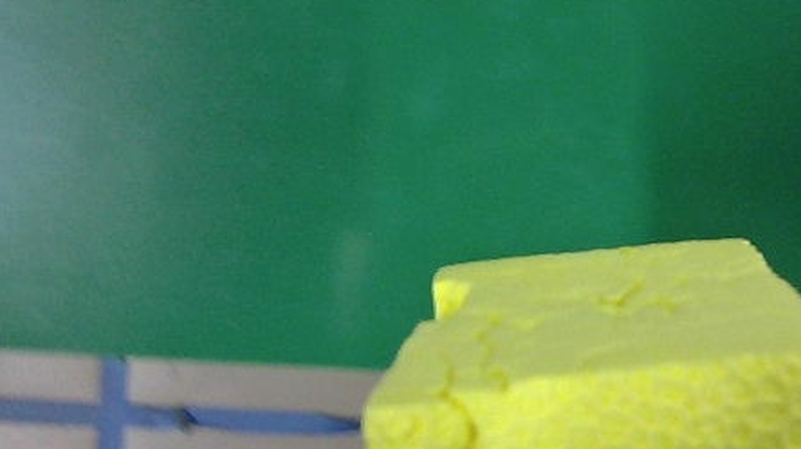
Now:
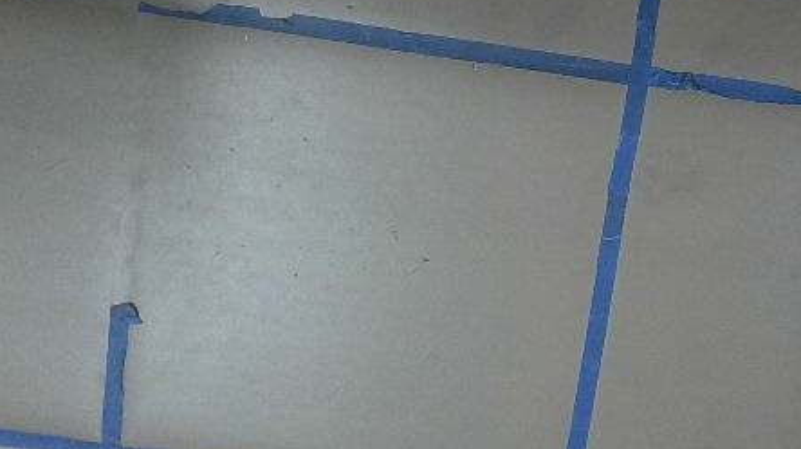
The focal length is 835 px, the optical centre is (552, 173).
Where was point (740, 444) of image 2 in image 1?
out of view
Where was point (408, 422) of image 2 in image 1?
out of view
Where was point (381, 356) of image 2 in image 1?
out of view
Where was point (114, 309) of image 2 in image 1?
out of view
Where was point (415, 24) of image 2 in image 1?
out of view
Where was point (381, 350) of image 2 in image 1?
out of view
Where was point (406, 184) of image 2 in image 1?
out of view
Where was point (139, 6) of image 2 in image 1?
out of view
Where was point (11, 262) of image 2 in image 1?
out of view
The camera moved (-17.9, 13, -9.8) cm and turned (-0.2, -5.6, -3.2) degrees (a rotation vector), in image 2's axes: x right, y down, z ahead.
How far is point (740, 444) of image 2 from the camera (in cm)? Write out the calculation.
Same point in image 1: out of view, so can't triangulate
Estimated depth ≈ 45.4 cm
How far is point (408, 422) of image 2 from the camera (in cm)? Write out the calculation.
Same point in image 1: out of view, so can't triangulate
Estimated depth ≈ 45.1 cm
